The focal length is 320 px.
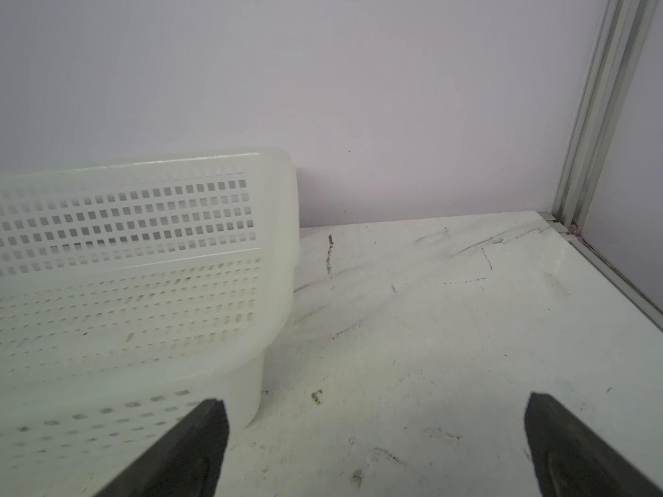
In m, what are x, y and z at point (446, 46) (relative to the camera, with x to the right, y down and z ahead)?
(0.127, -0.207, 0.324)

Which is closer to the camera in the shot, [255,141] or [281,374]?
[281,374]

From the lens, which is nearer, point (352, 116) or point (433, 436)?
point (433, 436)

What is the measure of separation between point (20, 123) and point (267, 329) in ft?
1.403

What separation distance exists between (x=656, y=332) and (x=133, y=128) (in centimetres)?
54.8

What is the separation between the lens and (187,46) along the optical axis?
1.114 feet

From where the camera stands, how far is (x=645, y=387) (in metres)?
0.202

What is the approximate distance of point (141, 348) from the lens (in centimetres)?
28.3

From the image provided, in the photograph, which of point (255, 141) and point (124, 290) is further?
point (255, 141)

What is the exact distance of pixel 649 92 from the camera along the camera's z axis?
27.9 cm

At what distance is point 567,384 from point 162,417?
0.255 m

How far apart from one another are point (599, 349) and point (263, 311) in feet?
0.843

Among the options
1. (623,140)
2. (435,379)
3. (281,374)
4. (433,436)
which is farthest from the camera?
(623,140)

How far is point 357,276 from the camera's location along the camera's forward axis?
327 millimetres

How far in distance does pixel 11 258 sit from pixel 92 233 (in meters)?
0.075

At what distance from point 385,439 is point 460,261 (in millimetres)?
192

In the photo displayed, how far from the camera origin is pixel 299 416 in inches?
8.75

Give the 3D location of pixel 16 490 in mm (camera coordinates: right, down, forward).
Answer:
(-175, 127, 212)

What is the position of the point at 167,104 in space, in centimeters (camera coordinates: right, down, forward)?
(-17.8, -15.0, 37.0)

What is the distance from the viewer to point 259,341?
0.141m

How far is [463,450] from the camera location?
0.625 ft

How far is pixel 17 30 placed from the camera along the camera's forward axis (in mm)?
343

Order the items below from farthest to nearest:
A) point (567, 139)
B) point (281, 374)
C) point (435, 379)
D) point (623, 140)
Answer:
point (567, 139) → point (623, 140) → point (281, 374) → point (435, 379)
